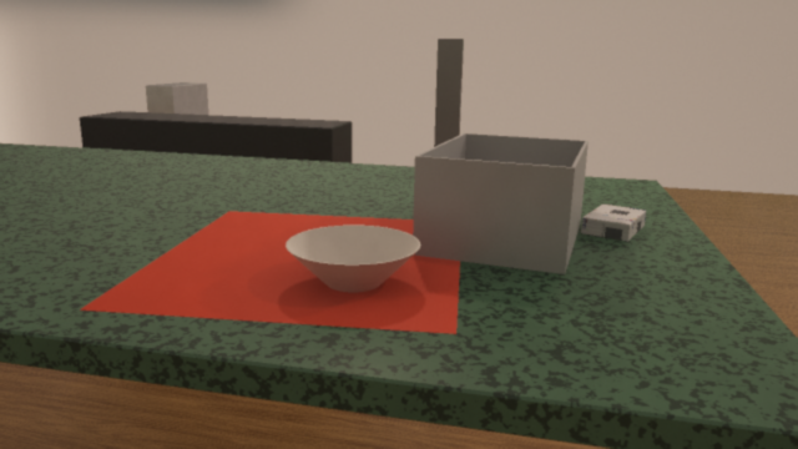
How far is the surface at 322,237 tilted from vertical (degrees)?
42°

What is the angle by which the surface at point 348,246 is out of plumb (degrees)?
44°

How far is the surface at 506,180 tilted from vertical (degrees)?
0°

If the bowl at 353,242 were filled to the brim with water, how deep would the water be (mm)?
33 millimeters

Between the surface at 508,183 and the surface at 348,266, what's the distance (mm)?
199 millimeters

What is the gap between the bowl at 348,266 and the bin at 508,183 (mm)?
42 millimeters

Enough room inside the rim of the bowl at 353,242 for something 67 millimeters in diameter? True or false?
true

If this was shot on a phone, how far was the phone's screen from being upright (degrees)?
15°

